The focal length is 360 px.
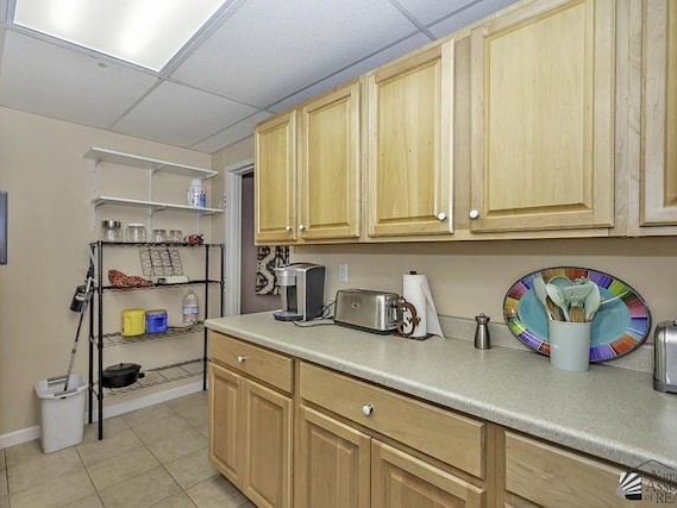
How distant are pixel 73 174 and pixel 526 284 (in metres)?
3.12

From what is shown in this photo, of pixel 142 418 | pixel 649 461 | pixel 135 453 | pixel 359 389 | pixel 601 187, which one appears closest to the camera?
pixel 649 461

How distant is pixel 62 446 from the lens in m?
2.43

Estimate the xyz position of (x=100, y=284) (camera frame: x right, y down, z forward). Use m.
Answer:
(-1.69, 0.22, 2.61)

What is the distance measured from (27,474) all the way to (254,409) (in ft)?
5.24

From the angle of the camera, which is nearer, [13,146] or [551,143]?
[551,143]

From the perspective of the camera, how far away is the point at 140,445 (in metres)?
2.48

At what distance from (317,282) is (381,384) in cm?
103

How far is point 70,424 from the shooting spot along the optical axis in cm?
246

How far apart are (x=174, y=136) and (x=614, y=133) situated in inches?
117

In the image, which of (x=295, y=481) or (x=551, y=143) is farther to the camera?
(x=295, y=481)

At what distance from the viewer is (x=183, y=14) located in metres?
1.48

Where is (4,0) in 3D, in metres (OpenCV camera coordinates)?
(-1.27, -0.96, 1.40)

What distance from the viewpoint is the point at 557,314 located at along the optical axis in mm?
1235

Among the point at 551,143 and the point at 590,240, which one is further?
the point at 590,240

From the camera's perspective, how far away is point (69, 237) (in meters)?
2.71

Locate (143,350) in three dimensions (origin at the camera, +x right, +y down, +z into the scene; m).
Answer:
(-1.65, 0.82, 3.09)

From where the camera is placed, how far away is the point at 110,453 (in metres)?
2.38

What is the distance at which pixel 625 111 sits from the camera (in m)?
0.98

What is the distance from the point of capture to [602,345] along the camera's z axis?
1243 millimetres

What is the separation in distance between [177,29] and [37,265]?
2.03m

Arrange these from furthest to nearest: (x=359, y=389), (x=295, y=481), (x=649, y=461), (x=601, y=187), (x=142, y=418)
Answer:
1. (x=142, y=418)
2. (x=295, y=481)
3. (x=359, y=389)
4. (x=601, y=187)
5. (x=649, y=461)

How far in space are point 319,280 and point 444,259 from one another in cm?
78
